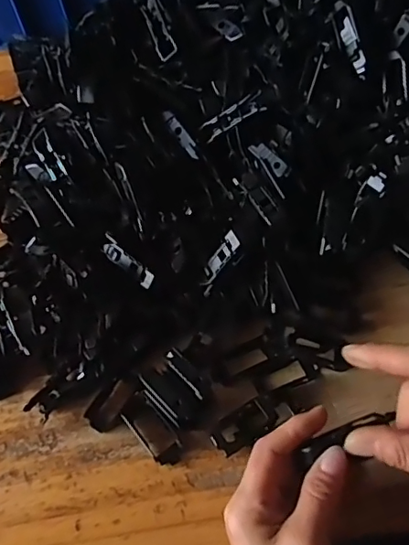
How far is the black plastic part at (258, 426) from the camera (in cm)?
35.6
